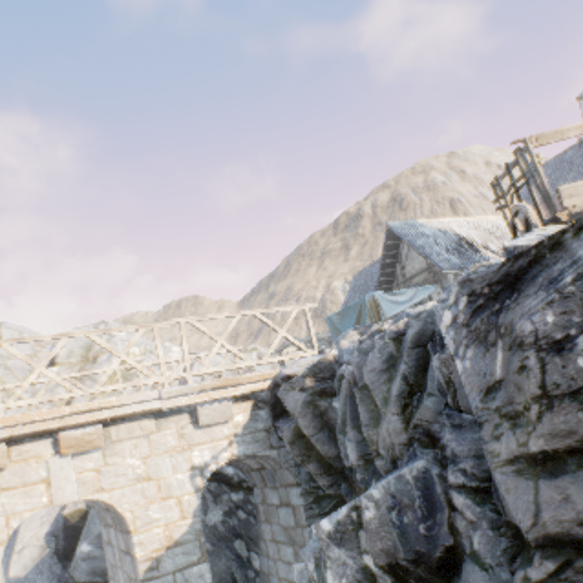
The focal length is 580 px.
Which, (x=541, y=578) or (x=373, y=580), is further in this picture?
(x=373, y=580)

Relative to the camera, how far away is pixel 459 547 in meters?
5.92

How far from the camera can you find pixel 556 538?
4.75 meters

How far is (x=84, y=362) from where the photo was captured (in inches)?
1230

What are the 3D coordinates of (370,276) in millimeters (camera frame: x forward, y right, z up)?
(30723, 4174, 666)

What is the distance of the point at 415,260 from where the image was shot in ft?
81.2

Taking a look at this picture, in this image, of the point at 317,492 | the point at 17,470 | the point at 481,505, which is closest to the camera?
the point at 481,505

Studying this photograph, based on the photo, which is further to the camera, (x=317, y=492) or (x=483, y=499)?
(x=317, y=492)

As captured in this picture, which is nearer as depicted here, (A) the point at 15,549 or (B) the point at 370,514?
(B) the point at 370,514

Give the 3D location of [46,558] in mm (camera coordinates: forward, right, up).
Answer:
(20603, -8715, -9587)

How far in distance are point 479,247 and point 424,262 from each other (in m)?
2.56

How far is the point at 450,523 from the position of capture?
236 inches

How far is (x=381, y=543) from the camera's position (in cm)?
672

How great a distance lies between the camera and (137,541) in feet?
30.2

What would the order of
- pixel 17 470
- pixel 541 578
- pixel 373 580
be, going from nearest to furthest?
pixel 541 578 < pixel 373 580 < pixel 17 470

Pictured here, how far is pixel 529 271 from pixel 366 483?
4.32m

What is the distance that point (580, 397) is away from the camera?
15.5ft

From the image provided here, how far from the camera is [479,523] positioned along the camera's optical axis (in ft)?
18.7

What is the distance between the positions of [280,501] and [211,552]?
2.98m

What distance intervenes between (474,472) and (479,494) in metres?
0.23

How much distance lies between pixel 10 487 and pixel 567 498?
25.4 ft

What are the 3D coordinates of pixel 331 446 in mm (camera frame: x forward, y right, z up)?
(9091, 646, -2478)

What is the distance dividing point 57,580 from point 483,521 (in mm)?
19151
